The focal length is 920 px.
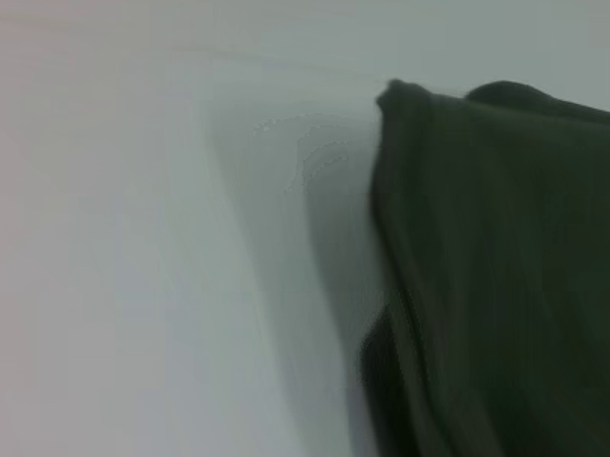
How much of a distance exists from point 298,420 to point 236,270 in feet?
0.148

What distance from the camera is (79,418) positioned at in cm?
20.5

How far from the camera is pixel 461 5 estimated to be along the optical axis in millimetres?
357

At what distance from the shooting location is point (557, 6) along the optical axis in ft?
1.243

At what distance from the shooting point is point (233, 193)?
26.1 centimetres

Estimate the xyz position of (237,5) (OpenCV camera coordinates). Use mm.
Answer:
(-22, -75, 316)

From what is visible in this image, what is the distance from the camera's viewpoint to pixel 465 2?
0.360m

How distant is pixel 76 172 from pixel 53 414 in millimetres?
72

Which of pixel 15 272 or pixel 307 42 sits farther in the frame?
pixel 307 42

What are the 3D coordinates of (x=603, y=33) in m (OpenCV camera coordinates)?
(0.121, -0.079, 0.376)

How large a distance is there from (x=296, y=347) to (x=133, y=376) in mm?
42

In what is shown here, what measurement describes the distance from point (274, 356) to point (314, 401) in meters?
0.015

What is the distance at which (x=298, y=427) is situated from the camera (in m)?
0.220

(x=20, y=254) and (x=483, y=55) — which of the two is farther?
(x=483, y=55)

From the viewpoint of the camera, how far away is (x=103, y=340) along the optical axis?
21.9 cm

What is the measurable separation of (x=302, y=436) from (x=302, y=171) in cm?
8.6

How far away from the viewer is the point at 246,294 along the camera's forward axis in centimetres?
24.0

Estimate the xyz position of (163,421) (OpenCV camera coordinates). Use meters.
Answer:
(-0.032, 0.044, 0.211)

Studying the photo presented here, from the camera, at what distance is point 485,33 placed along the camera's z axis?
350 mm

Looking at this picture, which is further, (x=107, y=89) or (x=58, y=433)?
(x=107, y=89)
